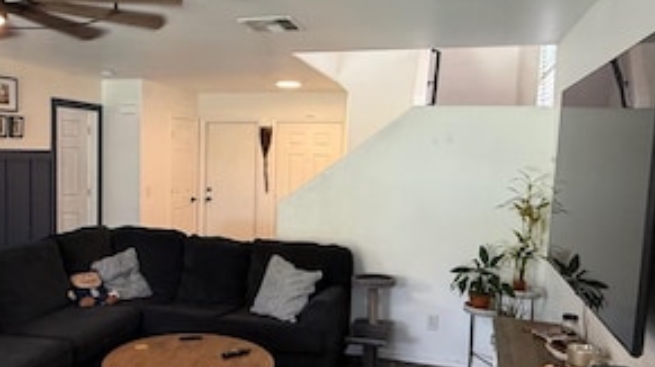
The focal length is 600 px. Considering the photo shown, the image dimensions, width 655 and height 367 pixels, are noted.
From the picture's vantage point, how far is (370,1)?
3219mm

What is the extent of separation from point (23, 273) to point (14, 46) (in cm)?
194

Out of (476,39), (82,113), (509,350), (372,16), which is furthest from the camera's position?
(82,113)

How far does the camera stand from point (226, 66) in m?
5.54

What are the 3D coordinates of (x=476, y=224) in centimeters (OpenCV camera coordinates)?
(104, 30, 449)

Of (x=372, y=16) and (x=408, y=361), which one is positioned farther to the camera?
(x=408, y=361)

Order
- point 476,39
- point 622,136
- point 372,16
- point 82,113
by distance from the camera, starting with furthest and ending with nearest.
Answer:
point 82,113, point 476,39, point 372,16, point 622,136

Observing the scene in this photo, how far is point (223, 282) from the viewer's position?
441 centimetres

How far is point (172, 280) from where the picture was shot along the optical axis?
449 centimetres

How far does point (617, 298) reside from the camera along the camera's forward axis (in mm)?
1952

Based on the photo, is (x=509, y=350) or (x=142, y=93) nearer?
(x=509, y=350)

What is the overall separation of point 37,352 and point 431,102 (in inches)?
169

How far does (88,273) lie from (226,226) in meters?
3.90

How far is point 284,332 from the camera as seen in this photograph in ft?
12.5

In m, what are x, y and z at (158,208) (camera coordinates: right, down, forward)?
(-2.08, 0.31, 7.09)

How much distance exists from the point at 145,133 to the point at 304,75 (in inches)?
79.5

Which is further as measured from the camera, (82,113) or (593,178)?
(82,113)

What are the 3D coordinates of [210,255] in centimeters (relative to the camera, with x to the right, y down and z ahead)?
(-91, 55, 448)

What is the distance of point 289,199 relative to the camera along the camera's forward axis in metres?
4.80

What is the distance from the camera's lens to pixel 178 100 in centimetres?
748

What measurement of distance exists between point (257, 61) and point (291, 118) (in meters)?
2.57

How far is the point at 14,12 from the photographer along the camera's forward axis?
2.15 m

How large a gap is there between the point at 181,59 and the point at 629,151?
4054mm
